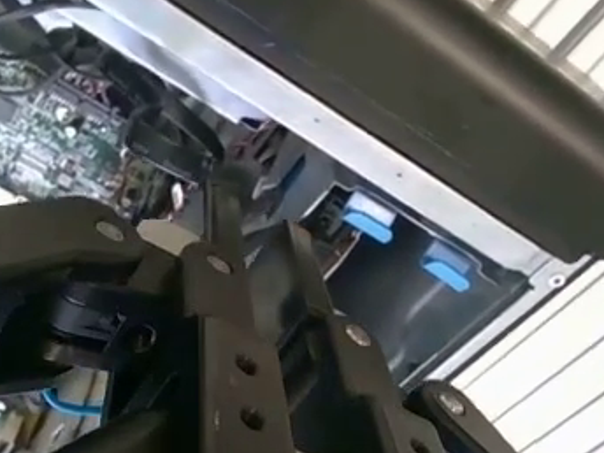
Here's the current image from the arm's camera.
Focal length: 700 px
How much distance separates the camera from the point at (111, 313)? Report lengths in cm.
11.0 centimeters

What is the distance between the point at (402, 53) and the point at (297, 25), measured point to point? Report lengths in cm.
2.7 centimeters

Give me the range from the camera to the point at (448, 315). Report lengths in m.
0.250 meters

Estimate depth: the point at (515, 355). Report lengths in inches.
17.9 inches

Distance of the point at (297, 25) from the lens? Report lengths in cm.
17.1 centimeters

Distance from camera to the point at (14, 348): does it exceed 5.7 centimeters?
Yes

